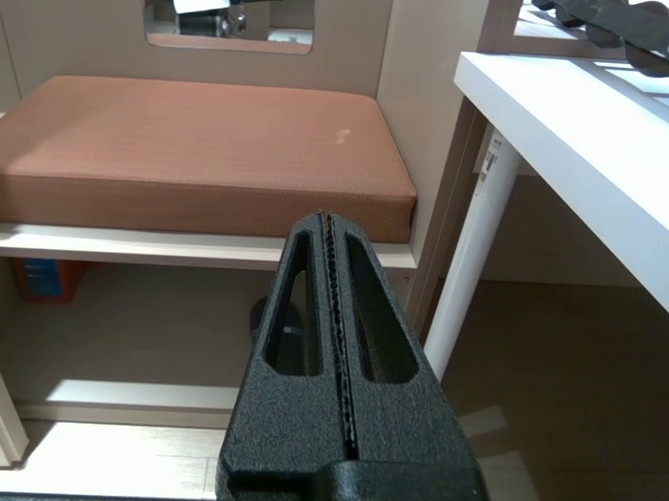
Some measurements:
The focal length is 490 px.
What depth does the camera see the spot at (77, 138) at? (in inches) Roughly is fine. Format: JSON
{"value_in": 29}
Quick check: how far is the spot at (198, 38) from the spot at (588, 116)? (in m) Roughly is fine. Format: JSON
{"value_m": 0.82}
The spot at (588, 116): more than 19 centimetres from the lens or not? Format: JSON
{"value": true}
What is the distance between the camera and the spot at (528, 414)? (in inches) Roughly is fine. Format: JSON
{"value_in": 43}
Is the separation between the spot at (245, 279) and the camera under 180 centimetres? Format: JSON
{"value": true}
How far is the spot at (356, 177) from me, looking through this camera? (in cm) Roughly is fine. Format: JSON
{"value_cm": 75}
